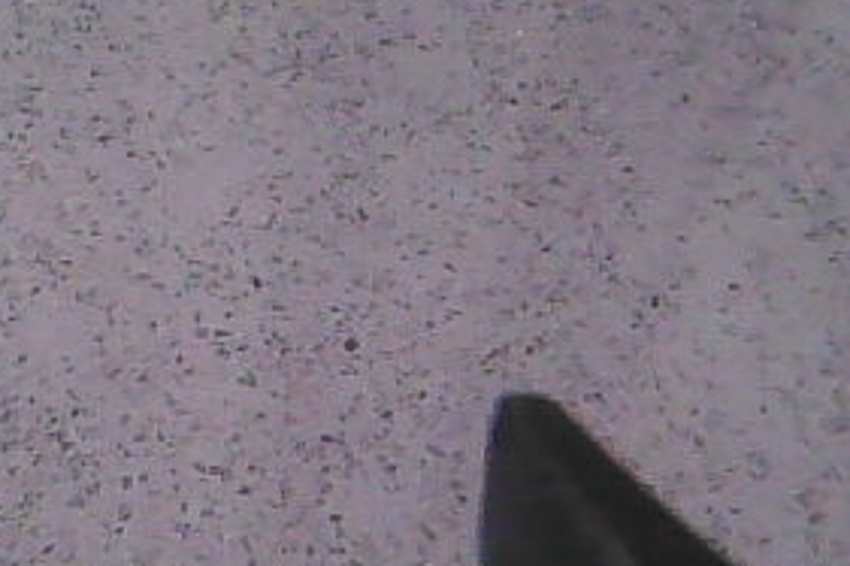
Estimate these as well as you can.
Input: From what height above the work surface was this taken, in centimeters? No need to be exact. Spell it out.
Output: twenty-nine centimetres
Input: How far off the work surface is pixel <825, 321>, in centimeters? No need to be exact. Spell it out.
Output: zero centimetres
